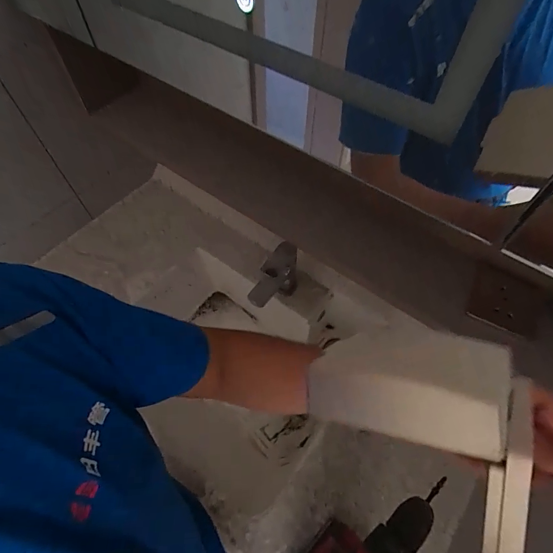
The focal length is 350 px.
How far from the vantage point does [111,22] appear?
0.41 m

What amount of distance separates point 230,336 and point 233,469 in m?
0.46

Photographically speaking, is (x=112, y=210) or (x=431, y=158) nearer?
(x=431, y=158)

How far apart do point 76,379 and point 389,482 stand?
0.56m

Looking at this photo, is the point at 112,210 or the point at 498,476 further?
the point at 112,210

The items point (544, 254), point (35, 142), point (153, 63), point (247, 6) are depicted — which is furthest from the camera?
point (35, 142)

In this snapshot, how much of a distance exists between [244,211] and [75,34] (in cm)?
42.5

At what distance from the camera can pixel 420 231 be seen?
1.800 feet

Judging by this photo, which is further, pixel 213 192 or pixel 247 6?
pixel 213 192

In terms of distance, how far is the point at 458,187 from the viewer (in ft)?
1.92

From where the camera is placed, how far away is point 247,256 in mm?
864

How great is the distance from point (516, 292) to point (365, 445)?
0.36m

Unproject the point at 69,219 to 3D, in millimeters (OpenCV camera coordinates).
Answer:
(-511, -140, 857)

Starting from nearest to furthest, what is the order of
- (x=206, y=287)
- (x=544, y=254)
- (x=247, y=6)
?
1. (x=247, y=6)
2. (x=544, y=254)
3. (x=206, y=287)

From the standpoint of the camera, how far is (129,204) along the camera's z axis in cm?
95.2

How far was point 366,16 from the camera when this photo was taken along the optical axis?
0.53 metres

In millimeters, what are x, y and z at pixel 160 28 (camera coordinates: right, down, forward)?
(-126, -270, 378)

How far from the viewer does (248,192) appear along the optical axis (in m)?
0.72

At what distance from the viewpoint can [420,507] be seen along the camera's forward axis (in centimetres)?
39.1

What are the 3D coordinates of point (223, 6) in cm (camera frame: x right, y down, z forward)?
(-4.9, -24.9, 32.0)

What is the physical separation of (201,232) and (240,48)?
589 millimetres

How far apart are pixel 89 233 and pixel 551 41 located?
3.270 ft

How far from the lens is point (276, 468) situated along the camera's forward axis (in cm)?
74.0
